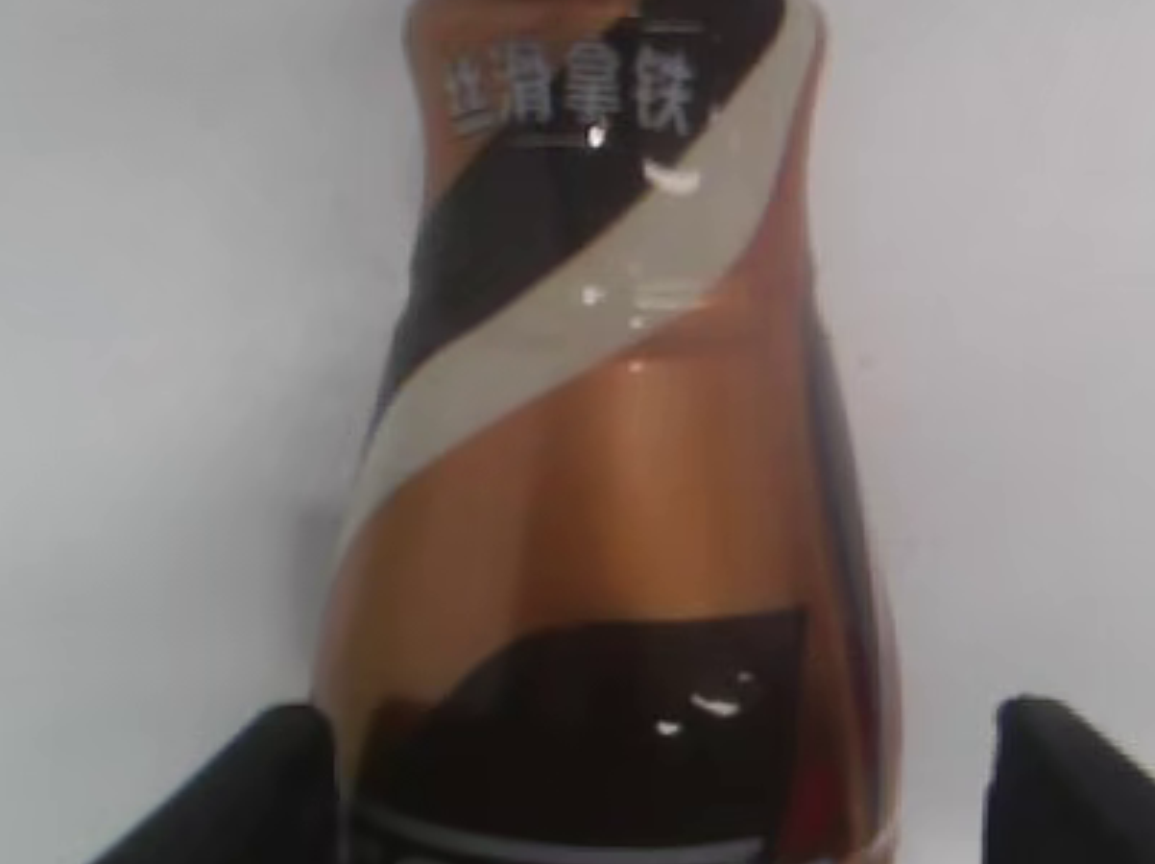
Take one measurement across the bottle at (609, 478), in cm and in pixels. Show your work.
Physical span ~ 4.5 cm
Opposite edges: (361, 478), (854, 478)
Apparent span = 854 - 361 = 493 px
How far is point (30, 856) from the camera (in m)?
0.178
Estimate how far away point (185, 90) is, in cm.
15.8
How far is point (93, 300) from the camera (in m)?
0.163
